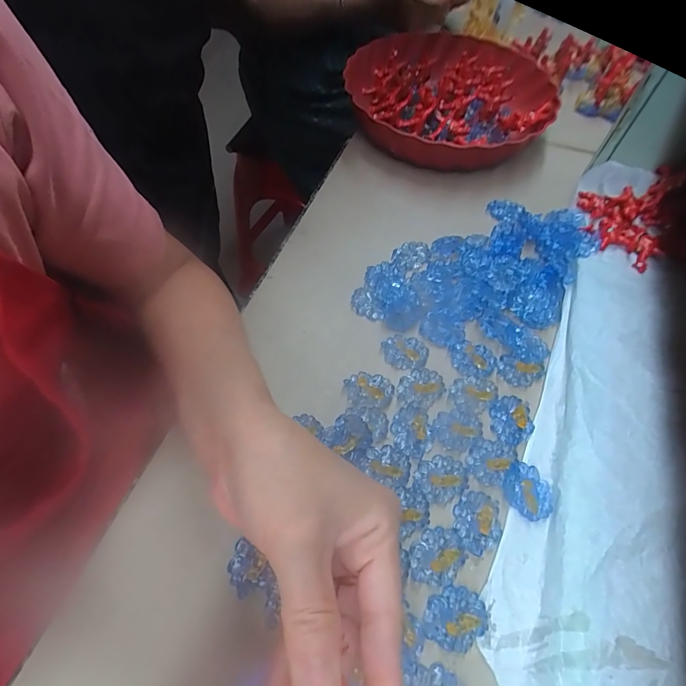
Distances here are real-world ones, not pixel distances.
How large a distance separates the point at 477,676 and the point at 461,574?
5.1cm

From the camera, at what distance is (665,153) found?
391mm

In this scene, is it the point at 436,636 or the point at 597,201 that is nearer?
the point at 436,636

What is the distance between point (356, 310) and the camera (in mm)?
359

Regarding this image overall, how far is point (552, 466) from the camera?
291mm

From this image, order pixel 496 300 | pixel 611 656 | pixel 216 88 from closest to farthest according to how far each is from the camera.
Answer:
pixel 611 656 < pixel 496 300 < pixel 216 88

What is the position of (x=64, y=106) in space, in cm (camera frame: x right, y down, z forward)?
(-14.6, -12.4, 21.2)

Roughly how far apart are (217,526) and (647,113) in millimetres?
510

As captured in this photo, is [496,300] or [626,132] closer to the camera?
[496,300]

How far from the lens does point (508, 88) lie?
0.46 metres

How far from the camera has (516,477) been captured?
27.8 cm

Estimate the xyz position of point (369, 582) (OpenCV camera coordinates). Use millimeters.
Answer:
(11, 97, 164)

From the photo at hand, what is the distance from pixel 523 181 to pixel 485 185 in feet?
0.20

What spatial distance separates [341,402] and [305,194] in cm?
64.4

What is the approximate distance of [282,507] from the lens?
0.15 m

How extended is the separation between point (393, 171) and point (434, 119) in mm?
85

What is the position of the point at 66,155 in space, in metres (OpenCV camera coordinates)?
(-0.144, -0.098, 0.211)

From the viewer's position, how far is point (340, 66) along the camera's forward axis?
0.63 m

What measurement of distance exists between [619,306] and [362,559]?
0.31 meters

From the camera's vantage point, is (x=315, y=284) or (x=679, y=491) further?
(x=315, y=284)

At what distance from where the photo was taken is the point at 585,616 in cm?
23.4

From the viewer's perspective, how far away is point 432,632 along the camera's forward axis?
238 mm

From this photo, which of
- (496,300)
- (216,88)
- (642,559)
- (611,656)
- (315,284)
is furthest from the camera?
(216,88)
